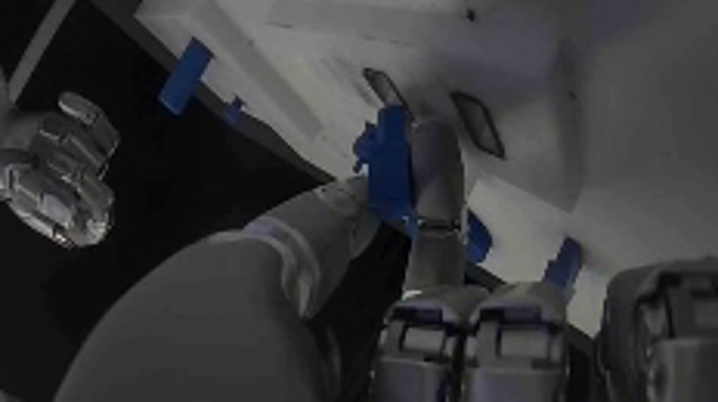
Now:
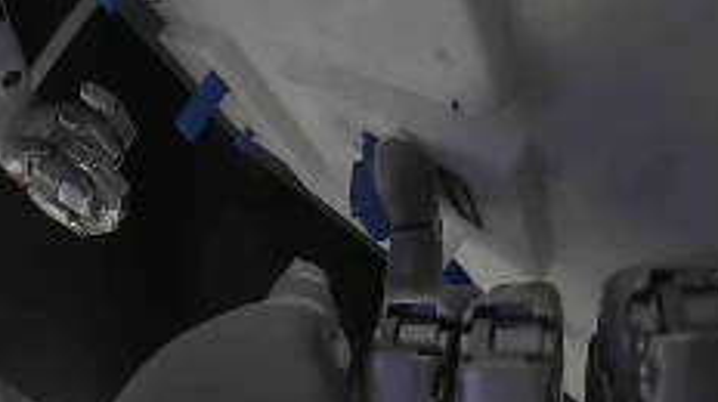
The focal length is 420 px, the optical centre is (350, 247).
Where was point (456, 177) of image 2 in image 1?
[475, 100]
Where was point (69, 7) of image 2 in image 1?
[44, 10]
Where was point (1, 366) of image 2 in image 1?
[7, 382]
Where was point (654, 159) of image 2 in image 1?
[712, 38]
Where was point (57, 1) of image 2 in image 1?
[32, 6]
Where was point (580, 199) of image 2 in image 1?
[619, 105]
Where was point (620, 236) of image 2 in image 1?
[665, 143]
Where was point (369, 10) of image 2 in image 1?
out of view
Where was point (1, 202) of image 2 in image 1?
out of view
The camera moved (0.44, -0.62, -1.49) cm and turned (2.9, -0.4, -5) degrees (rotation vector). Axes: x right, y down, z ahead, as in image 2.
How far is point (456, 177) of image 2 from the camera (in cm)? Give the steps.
Same point in image 1: (475, 100)
Lens distortion: too large to triangulate
Estimated depth ≈ 11.8 cm
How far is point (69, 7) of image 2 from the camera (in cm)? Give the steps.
Same point in image 1: (44, 10)
Lens distortion: too large to triangulate
Estimated depth ≈ 101.1 cm
